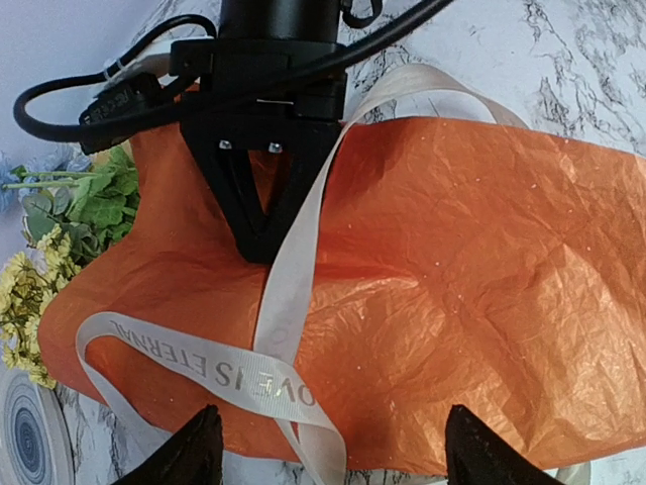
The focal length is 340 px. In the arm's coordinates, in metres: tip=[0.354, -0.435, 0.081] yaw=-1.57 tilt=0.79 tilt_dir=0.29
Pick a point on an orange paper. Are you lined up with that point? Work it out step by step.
Orange paper: at (480, 285)
Spot straight below the gripper: (364, 404)
Offset right in the image ≈ 0.054 m
Offset up in the image ≈ 0.049 m
Image right, in the arm's axes = (cos(yaw), sin(yaw)) = (cos(-1.57), sin(-1.57)) = (0.001, -1.000)
Image up, in the arm's axes = (-sin(yaw), cos(yaw)) = (1.000, 0.001)
Move = offset right * image right + offset up * image up = 0.054 * (0.001, -1.000) + 0.049 * (1.000, 0.001) = (0.049, -0.054) m
Target = tip + move = (0.354, -0.435) + (0.049, -0.054) = (0.403, -0.489) m
Length of the move = sqrt(0.049^2 + (-0.054)^2) = 0.073 m
Lined up (within 0.02 m)? 0.073 >= 0.02, so no
